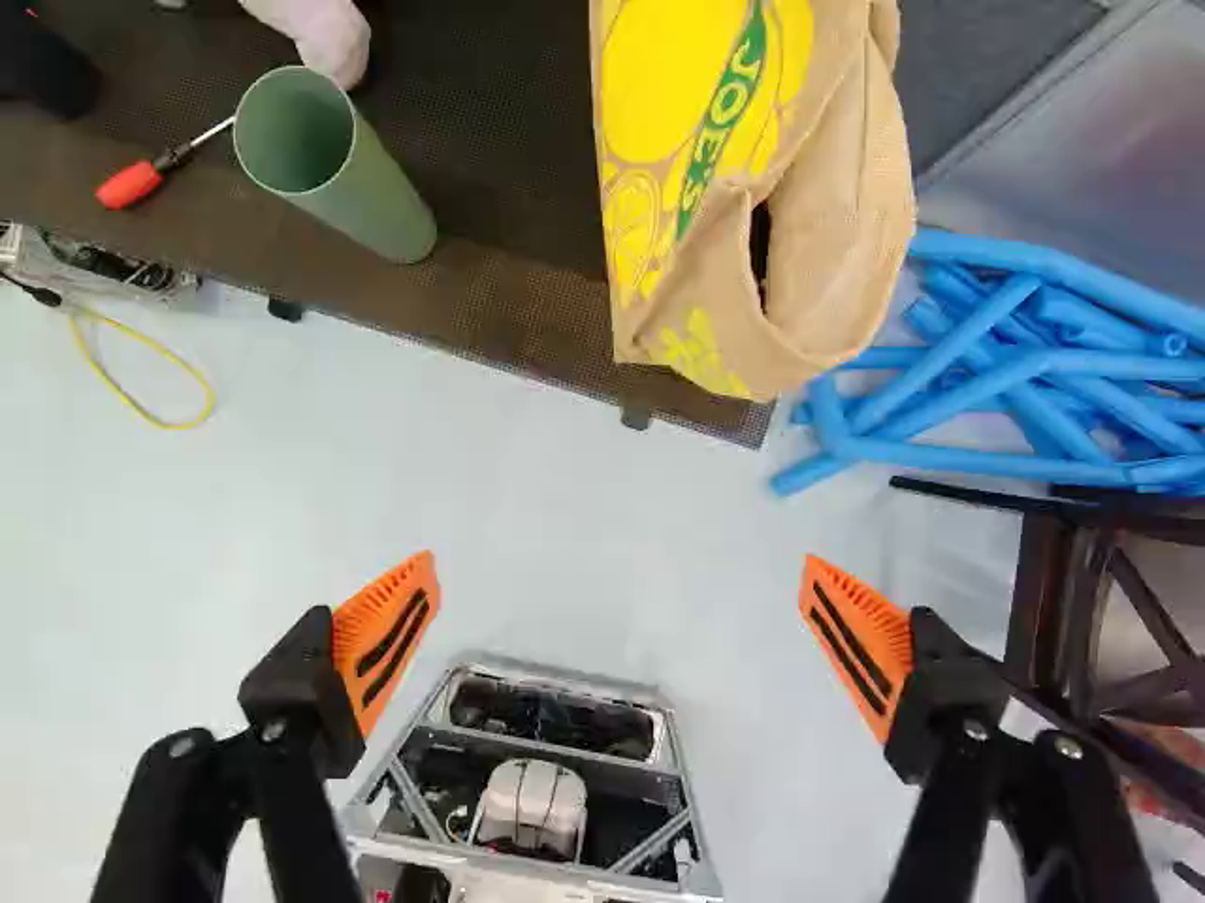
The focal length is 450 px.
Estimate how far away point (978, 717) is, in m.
0.11
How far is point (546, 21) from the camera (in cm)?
45.1
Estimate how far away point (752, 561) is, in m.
1.16
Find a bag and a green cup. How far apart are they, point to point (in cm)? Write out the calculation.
Bag: pixel (735, 104), depth ≈ 28.0 cm
Green cup: pixel (307, 145), depth ≈ 35.4 cm
Gap in the image plane ≈ 32.4 cm
Depth gap = 35.4 − 28.0 = 7.4 cm
Straight-line distance = √(gap in the image plane² + depth gap²) = √(32.4² + 7.4²) = 33.2 cm
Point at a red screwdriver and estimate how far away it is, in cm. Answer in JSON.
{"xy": [132, 183], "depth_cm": 43.6}
